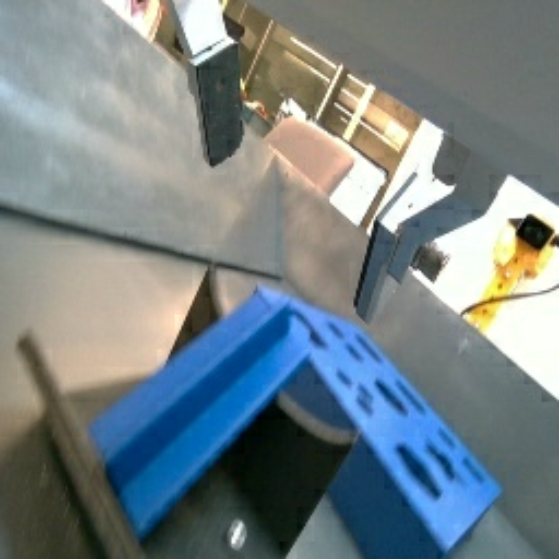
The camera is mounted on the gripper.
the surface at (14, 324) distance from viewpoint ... 8 in
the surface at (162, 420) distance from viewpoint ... 5 in
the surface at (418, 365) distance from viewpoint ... 22 in
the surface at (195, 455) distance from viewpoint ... 6 in
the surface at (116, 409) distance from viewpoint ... 6 in
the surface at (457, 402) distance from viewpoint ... 21 in
